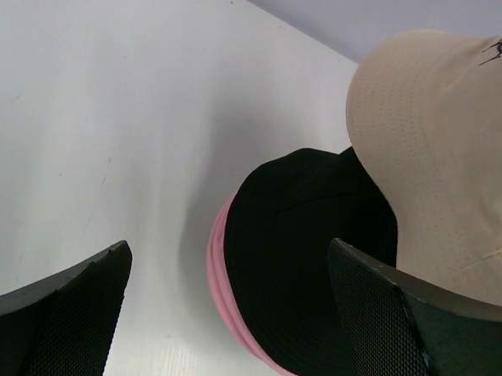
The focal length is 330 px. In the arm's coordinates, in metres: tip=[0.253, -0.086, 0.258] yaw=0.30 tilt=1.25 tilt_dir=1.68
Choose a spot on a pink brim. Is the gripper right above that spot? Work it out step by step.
Pink brim: pixel (222, 286)
Going straight down, the gripper lands at: (126, 285)
Offset right in the image ≈ 0.075 m
Offset up in the image ≈ -0.003 m
Image right, in the arm's axes = (cos(yaw), sin(yaw)) = (cos(0.30), sin(0.30)) = (0.955, 0.296)
Image up, in the arm's axes = (-sin(yaw), cos(yaw)) = (-0.296, 0.955)
Move = offset right × image right + offset up × image up = 0.075 × (0.955, 0.296) + (-0.003) × (-0.296, 0.955) = (0.073, 0.019) m
Goal = tip + move = (0.253, -0.086) + (0.073, 0.019) = (0.326, -0.067) m
Distance to move = √(0.073² + 0.019²) = 0.075 m
Lined up (within 0.02 m)? 0.075 ≥ 0.02, so no
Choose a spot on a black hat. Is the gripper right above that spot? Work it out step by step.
Black hat: pixel (307, 255)
Going straight down, the gripper lands at: (126, 285)
Offset right in the image ≈ 0.109 m
Offset up in the image ≈ 0.017 m
Image right, in the arm's axes = (cos(yaw), sin(yaw)) = (cos(0.30), sin(0.30)) = (0.955, 0.296)
Image up, in the arm's axes = (-sin(yaw), cos(yaw)) = (-0.296, 0.955)
Move = offset right × image right + offset up × image up = 0.109 × (0.955, 0.296) + 0.017 × (-0.296, 0.955) = (0.099, 0.048) m
Goal = tip + move = (0.253, -0.086) + (0.099, 0.048) = (0.352, -0.038) m
Distance to move = √(0.099² + 0.048²) = 0.110 m
Lined up (within 0.02 m)? 0.110 ≥ 0.02, so no
